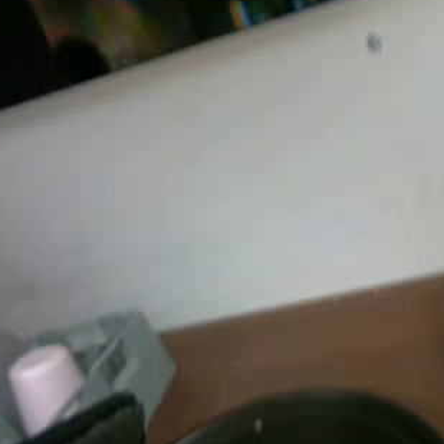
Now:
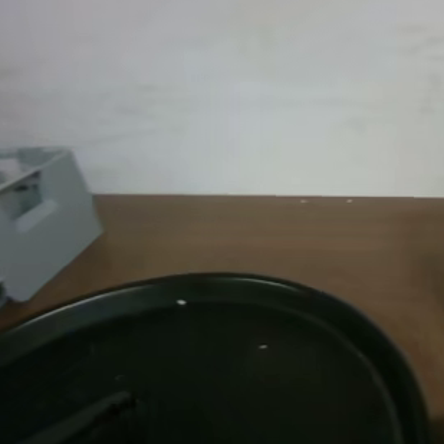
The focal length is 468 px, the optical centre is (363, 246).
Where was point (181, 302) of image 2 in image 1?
[258, 424]
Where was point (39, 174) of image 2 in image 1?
[122, 341]
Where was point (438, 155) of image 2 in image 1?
[442, 236]
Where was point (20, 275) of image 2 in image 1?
hidden
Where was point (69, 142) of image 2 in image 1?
[132, 295]
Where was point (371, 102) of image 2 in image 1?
[374, 208]
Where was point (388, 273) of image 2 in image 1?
[422, 359]
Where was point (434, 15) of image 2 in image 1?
[409, 129]
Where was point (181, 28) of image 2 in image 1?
[206, 187]
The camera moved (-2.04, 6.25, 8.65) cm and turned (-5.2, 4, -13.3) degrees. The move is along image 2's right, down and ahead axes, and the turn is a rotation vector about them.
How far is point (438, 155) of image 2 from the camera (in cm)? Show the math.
Same point in image 1: (442, 236)
Lens distortion: small
Without the rotation = (442, 236) rotated by (5.2, -4, 13.3) degrees = (414, 209)
Disparity in y = 209 - 155 = 54 px
Pixels from centre = 209 - 246 = -37 px
Depth = (focal length * move down - pixels from centre * move ahead) / disparity = (468 * 6.25 - (-37) * 8.65) / 54 = (2925 - (-320.05)) / 54 = 3245.05 / 54 = 60.1 cm
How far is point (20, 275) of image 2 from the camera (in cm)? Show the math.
Same point in image 1: hidden, so can't triangulate
Estimated depth ≈ 43.4 cm
